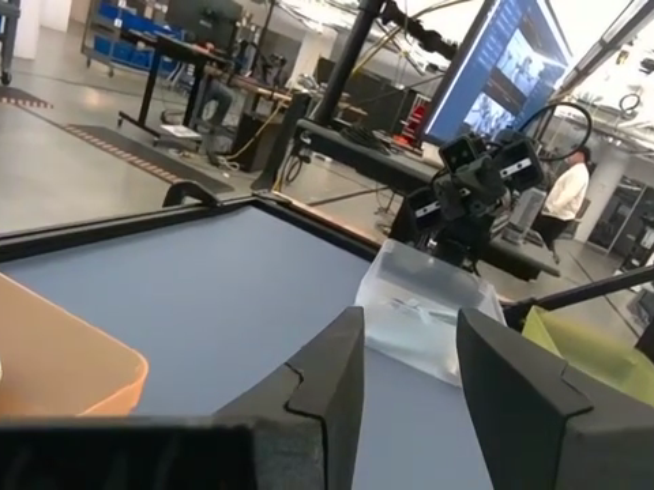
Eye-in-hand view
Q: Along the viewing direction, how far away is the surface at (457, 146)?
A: 59.4 centimetres
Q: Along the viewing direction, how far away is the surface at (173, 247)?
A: 56.8 centimetres
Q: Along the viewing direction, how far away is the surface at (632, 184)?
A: 431.1 centimetres
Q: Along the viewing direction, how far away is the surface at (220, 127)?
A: 462.1 centimetres
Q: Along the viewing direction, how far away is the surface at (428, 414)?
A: 41.7 centimetres
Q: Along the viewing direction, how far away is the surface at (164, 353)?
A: 38.0 centimetres
